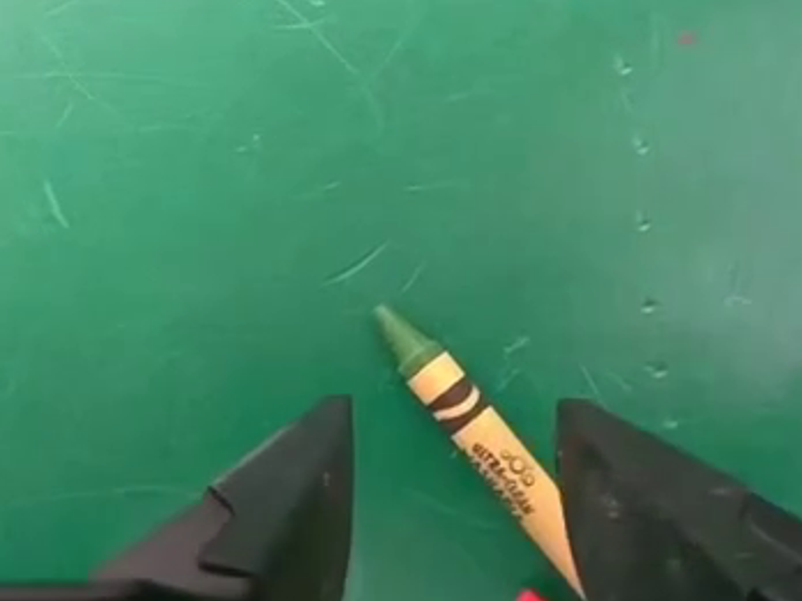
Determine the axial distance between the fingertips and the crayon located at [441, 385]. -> 1.4 cm
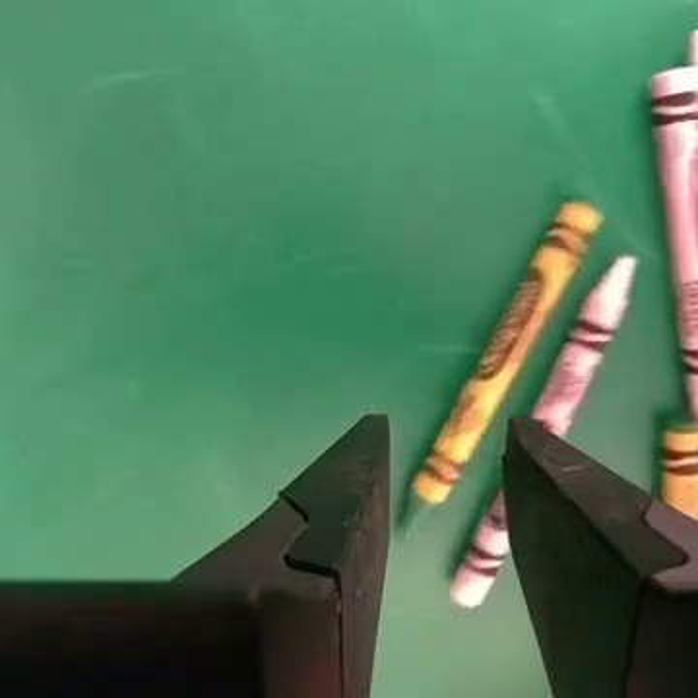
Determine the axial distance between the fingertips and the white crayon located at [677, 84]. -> 6.0 cm
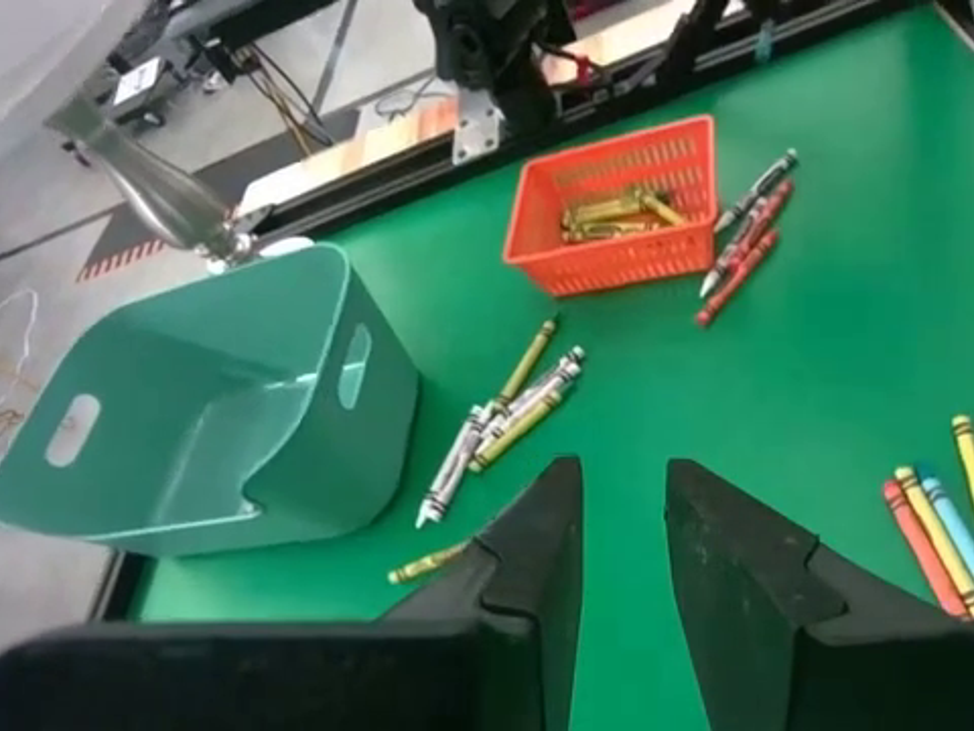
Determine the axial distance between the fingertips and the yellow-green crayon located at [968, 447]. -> 19.8 cm
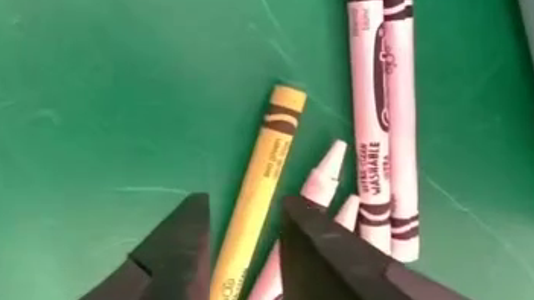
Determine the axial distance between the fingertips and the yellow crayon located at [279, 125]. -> 2.6 cm
